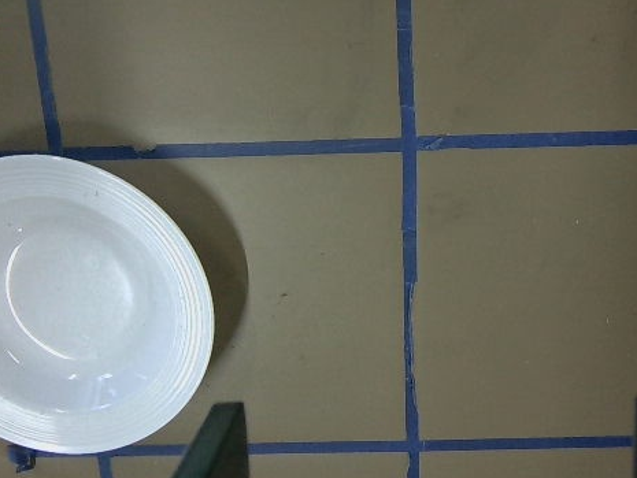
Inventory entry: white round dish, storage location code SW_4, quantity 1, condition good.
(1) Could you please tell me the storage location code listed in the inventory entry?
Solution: SW_4
(2) how far is the hand from the plate at (65,302) at the finger tips
[m]
Solution: The plate at (65,302) lies roughly 0.391 m from the fingertips.
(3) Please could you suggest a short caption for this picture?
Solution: White dish on a blue-taped grid
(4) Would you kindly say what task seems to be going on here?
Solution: The gripper may be about to handle the white dish, though it isn't holding it in this view.
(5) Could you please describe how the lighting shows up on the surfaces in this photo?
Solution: The light leaves bright reflections on the glossy white surface and casts a soft shadow to its right.
